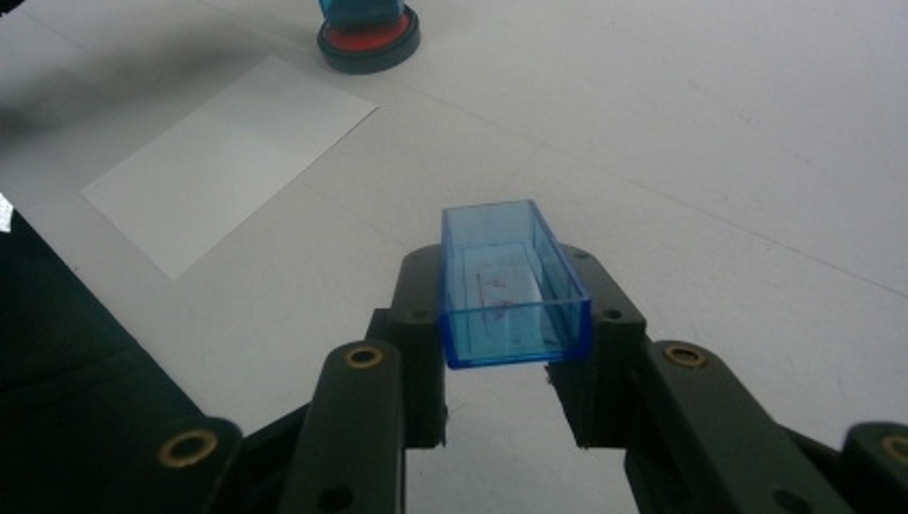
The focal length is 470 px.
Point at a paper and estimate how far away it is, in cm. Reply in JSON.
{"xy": [178, 195], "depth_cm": 25.8}
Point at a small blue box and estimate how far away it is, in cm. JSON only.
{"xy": [527, 318], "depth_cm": 7.8}
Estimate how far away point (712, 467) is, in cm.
5.0
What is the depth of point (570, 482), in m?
0.158
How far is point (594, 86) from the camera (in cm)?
26.9
